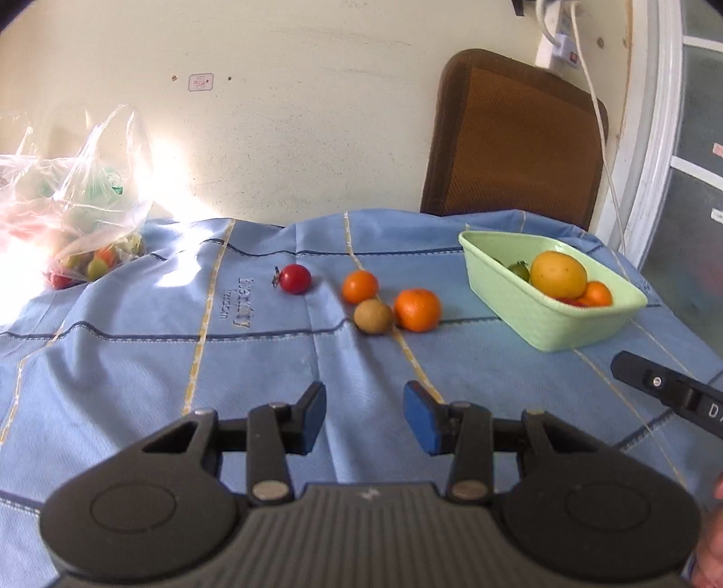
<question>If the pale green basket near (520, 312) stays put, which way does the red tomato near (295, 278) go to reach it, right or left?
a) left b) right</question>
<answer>b</answer>
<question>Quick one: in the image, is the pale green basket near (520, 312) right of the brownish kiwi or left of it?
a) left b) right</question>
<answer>b</answer>
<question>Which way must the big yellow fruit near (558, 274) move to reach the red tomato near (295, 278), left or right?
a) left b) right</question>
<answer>a</answer>
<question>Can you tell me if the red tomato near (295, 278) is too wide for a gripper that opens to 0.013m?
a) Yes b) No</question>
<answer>a</answer>
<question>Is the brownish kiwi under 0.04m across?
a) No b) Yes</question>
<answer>b</answer>
